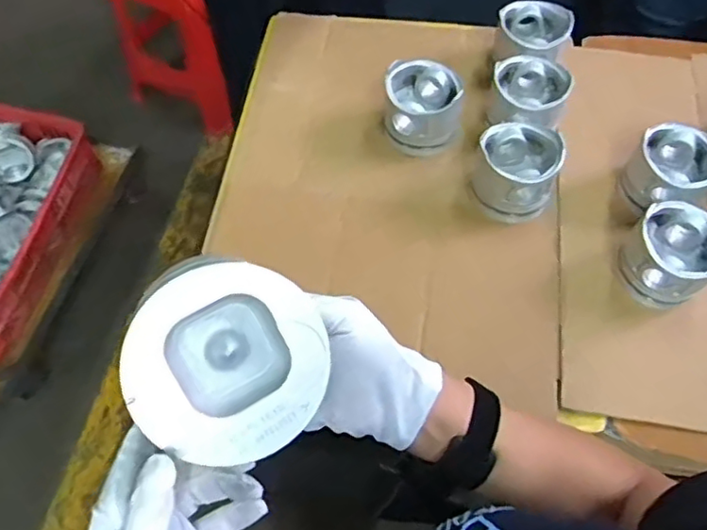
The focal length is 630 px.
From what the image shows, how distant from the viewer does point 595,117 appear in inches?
37.77

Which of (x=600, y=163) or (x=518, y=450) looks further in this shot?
(x=600, y=163)

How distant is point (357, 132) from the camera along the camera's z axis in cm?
85.6

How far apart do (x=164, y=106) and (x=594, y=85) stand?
1.38 meters

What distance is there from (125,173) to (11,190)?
0.28 metres

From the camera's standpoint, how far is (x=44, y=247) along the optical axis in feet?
4.78

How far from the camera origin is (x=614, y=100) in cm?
97.5

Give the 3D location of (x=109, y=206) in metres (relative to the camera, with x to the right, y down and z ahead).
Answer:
(-0.633, -0.153, 1.659)

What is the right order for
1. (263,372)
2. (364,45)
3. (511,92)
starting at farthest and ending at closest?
(364,45)
(511,92)
(263,372)

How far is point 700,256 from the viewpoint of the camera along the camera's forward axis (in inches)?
29.12

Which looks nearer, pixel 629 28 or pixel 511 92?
pixel 511 92

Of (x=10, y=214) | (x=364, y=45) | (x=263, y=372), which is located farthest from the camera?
(x=10, y=214)

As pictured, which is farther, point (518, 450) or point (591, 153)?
point (591, 153)

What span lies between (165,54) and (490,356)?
4.651 feet

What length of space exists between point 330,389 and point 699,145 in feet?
2.03

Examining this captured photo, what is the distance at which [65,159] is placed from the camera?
1527 mm

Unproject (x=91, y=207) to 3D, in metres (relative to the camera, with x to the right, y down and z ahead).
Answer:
(-0.673, -0.149, 1.638)

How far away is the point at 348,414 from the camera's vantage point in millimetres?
397

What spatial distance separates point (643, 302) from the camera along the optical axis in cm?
73.2

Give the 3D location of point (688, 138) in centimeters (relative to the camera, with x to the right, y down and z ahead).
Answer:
(41.6, -15.8, 76.6)

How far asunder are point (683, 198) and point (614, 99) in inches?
11.73

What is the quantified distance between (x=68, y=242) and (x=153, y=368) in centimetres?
144.3

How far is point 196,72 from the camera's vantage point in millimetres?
1758
